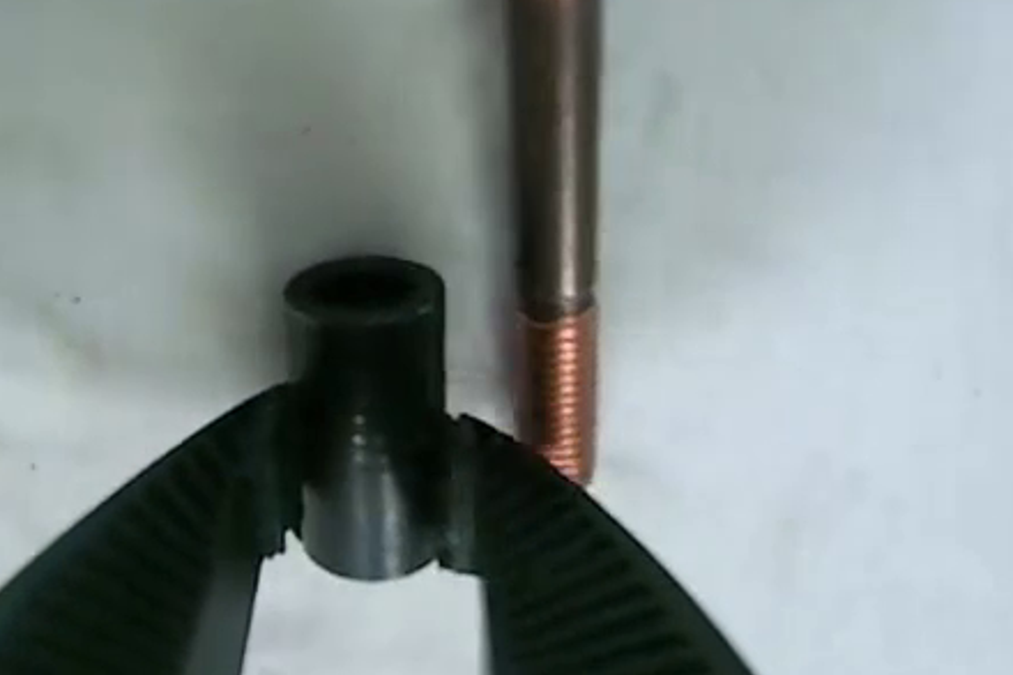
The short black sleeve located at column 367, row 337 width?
18 mm
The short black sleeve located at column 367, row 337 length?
43 mm
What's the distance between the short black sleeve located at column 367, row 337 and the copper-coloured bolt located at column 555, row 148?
35 mm
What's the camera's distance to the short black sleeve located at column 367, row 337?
124 mm
